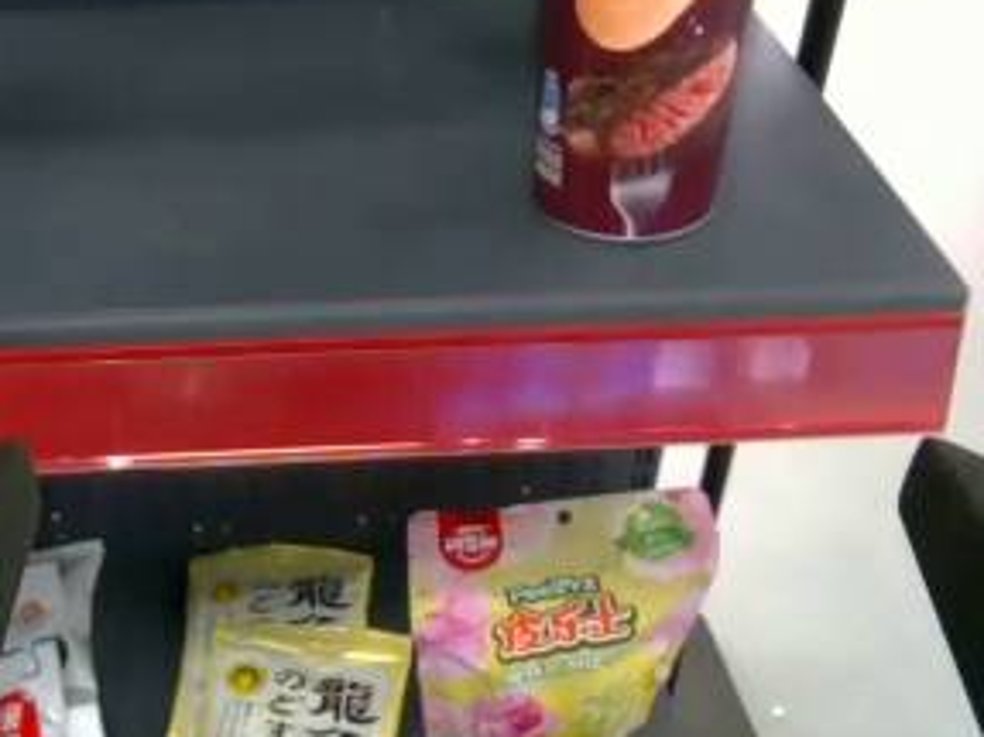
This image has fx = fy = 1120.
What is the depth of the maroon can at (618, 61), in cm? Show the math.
Physical size ≈ 6.2 cm
Edges: (540, 52), (734, 76)
Size in the image = sqrt((734 - 540)^2 + (76 - 52)^2) = 195 px
Depth = focal length * physical size / size in the image = 1120 * 6.2 / 195 = 35.6 cm
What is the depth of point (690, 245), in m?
0.385
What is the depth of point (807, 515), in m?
1.698
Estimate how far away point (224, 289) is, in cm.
36.5
